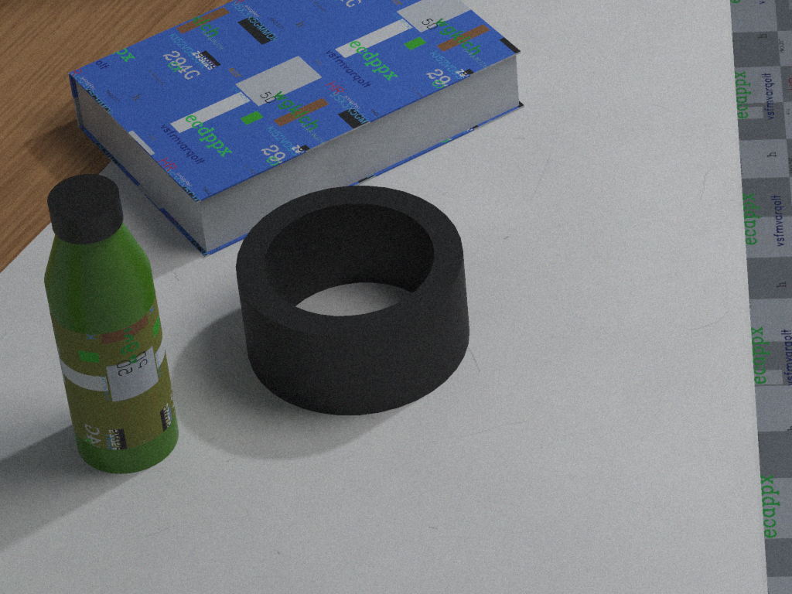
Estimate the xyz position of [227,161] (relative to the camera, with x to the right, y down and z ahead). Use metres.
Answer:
(-0.079, -0.064, 1.474)

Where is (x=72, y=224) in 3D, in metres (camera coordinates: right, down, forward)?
(-0.133, -0.030, 1.288)

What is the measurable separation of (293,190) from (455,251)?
124mm

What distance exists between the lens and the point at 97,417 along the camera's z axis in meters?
1.35

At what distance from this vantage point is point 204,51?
1539mm

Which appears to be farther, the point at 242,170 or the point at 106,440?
the point at 242,170

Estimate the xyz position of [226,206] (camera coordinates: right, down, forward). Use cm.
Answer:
(-7.9, -4.3, 146.8)

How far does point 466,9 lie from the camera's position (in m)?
1.55

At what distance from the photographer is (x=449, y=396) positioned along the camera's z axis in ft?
4.57

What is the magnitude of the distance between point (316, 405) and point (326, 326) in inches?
1.76

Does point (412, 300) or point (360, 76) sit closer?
point (412, 300)

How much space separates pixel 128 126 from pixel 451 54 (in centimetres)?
16.1

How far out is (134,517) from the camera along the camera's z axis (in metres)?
1.35

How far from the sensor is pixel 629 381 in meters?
1.39

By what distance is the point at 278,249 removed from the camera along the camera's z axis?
1.42 metres

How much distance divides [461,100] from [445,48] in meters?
0.03

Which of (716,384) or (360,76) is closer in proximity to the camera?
(716,384)

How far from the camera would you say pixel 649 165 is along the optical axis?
1.50 m

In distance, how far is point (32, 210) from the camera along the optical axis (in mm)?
1512

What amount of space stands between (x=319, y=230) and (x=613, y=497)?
0.20m

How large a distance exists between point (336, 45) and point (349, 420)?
232 millimetres
